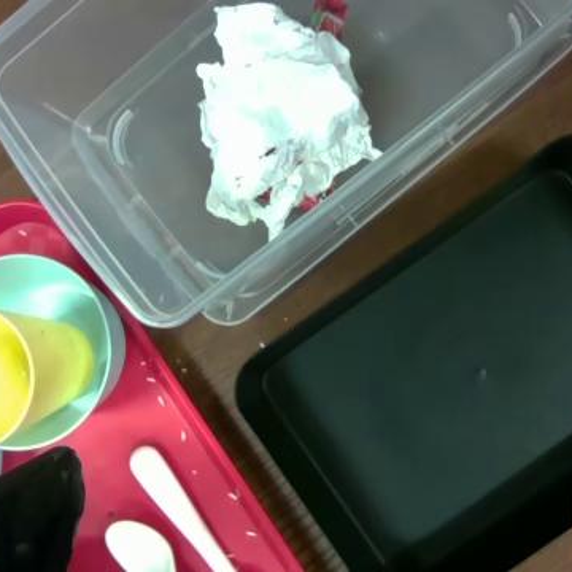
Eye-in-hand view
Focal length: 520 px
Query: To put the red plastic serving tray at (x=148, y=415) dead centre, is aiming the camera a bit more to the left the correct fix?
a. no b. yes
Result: b.
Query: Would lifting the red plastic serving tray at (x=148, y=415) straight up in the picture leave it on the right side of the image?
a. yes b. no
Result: b.
